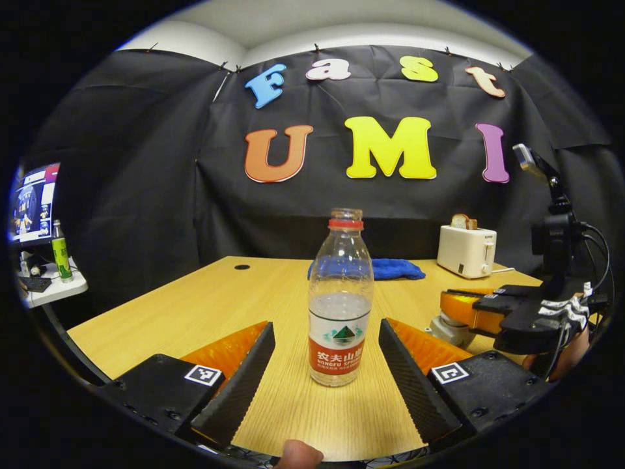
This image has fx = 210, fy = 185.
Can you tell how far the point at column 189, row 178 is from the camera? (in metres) I'd say 0.719 metres.
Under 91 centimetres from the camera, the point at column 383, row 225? Yes
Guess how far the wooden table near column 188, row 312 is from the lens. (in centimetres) 29.8 centimetres.
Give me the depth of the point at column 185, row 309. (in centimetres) The point at column 185, row 309 sits about 30.9 centimetres away.
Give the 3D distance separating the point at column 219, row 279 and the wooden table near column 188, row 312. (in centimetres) I get 18.6 centimetres.
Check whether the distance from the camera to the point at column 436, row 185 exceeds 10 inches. Yes
